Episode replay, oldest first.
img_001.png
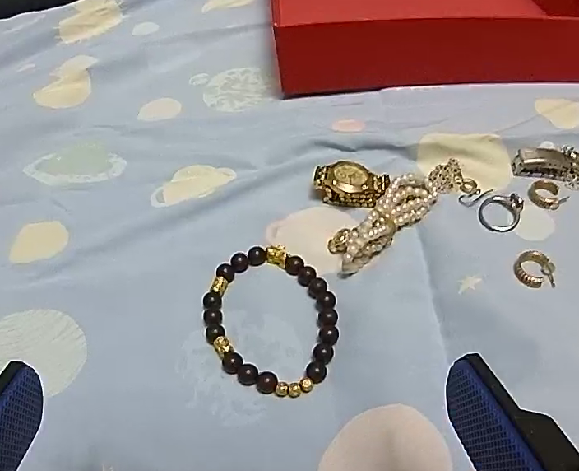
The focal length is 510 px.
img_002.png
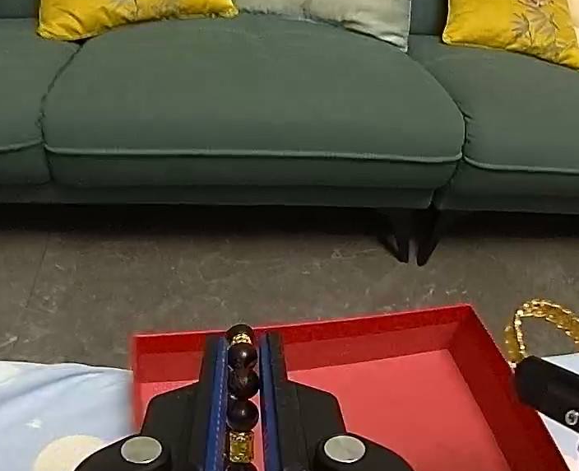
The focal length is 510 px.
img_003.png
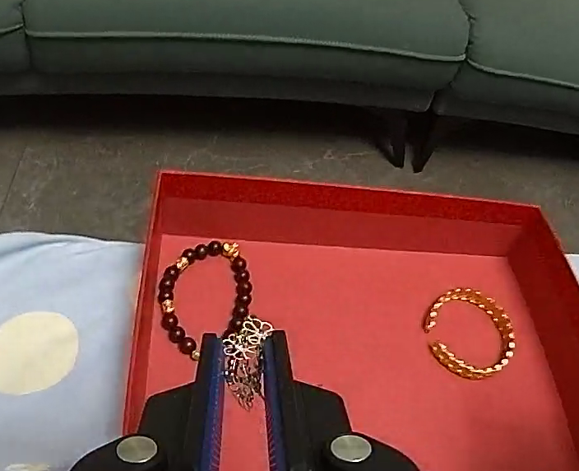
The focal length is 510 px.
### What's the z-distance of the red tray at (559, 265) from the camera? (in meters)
The red tray at (559, 265) has a depth from the camera of 0.278 m.

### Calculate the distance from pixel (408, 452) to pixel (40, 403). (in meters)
Going straight from pixel (408, 452) to pixel (40, 403) covers 0.178 m.

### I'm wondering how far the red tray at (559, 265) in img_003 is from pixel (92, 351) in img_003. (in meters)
The distance from pixel (92, 351) in img_003 to the red tray at (559, 265) in img_003 is 0.266 m.

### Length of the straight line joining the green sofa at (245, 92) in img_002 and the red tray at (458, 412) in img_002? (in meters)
The vector from the green sofa at (245, 92) in img_002 to the red tray at (458, 412) in img_002 has a length of 0.594 m.

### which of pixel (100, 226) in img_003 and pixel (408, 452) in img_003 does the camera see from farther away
Depth comparison of pixel (100, 226) in img_003 and pixel (408, 452) in img_003: the farther is pixel (100, 226) in img_003.

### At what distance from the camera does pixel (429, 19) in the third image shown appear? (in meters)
Pixel (429, 19) in the third image shown has a depth from the camera of 0.743 m.

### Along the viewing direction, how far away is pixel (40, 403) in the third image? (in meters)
The camera sees pixel (40, 403) in the third image at a depth of 0.209 m.

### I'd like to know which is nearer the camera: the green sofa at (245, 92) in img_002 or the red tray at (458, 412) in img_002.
Of the two, the green sofa at (245, 92) in img_002 and the red tray at (458, 412) in img_002, the one nearest the camera is the red tray.

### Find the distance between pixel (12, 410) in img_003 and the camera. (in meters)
The distance from the camera to pixel (12, 410) in img_003 is 0.202 m.

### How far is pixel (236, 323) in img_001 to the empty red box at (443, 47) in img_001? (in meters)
Measured in 3D, the distance from pixel (236, 323) in img_001 to the empty red box at (443, 47) in img_001 is 0.202 m.

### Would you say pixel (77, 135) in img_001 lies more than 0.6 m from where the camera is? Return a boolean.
false

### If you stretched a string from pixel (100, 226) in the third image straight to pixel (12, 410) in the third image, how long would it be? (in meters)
Between pixel (100, 226) in the third image and pixel (12, 410) in the third image, the distance is 0.620 m.

